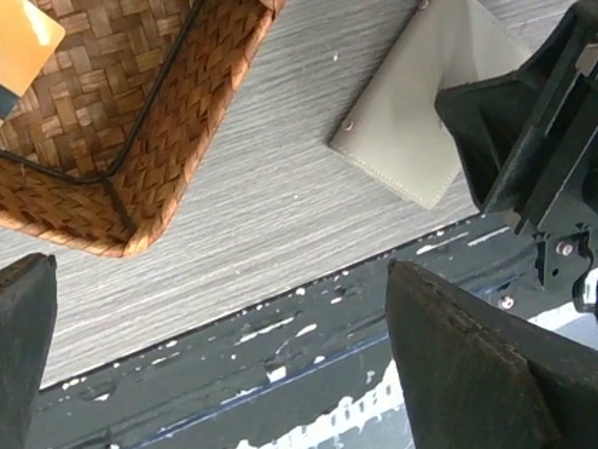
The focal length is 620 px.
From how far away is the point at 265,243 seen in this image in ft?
1.140

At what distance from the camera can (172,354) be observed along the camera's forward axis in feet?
1.145

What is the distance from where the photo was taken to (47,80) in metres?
0.256

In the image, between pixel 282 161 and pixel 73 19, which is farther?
pixel 282 161

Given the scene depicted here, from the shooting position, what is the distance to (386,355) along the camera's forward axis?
425 mm

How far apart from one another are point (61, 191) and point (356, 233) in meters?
0.181

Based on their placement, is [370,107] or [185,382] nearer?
[370,107]

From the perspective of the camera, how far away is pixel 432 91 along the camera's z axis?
0.339 meters

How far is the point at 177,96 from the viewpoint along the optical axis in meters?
0.258

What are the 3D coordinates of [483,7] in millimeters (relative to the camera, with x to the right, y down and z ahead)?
(95, -114, 329)

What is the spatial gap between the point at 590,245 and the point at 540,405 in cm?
40.7

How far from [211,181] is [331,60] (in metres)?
0.088

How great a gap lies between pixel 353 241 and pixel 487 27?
0.457 feet

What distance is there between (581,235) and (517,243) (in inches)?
1.88

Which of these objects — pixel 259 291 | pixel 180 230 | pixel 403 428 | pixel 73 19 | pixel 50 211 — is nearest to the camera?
pixel 50 211

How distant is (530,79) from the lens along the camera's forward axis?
0.257 metres

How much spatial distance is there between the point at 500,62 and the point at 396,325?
0.245 meters

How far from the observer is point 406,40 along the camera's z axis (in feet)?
1.074

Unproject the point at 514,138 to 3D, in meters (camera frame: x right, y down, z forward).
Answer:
(0.094, -0.038, 0.282)

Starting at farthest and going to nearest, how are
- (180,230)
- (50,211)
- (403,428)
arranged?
(403,428) → (180,230) → (50,211)

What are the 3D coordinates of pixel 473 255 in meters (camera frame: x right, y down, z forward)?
(0.115, 0.020, 0.430)

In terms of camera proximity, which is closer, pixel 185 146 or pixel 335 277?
pixel 185 146

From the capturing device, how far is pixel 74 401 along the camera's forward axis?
331 mm
